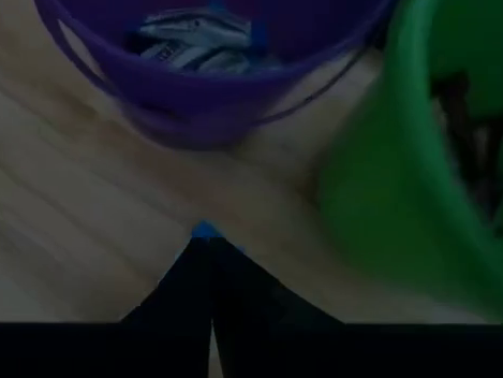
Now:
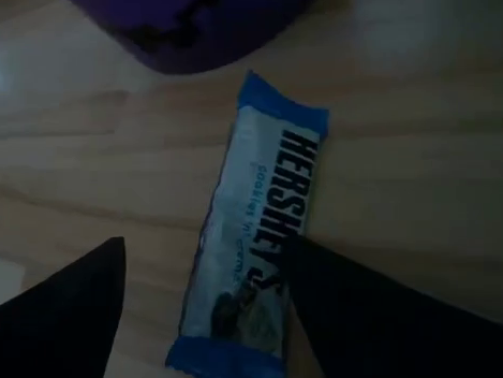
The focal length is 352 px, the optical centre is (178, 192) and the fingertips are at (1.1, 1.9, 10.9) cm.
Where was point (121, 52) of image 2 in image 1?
[94, 84]
